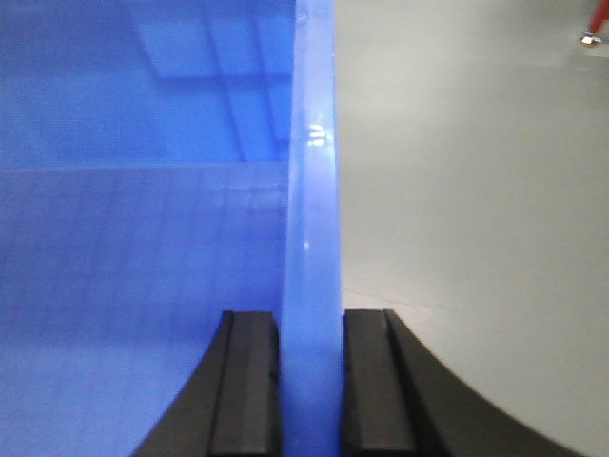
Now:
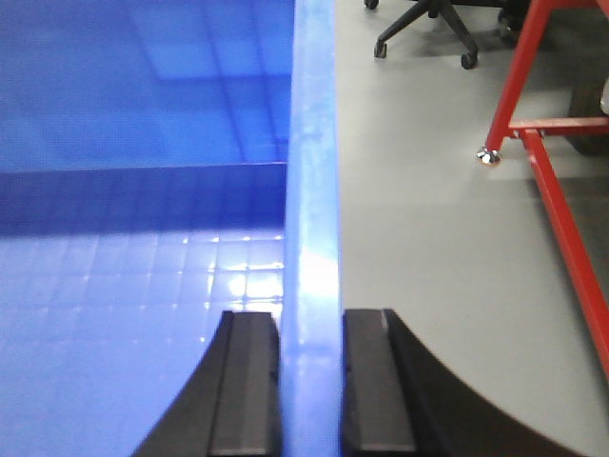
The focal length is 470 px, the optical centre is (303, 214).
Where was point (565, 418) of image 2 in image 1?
[566, 419]
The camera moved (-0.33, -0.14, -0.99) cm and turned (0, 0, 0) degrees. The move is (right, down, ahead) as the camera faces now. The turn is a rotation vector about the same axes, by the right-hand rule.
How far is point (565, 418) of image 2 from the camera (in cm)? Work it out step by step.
Match in image 1: (566, 419)
Lens distortion: small
Corrected for the turn = (566, 419) rotated by (0, 0, 0) degrees = (566, 419)
Parallax in x = 566 - 565 = 1 px, too small to triangulate
Estimated depth ≈ 112.5 cm
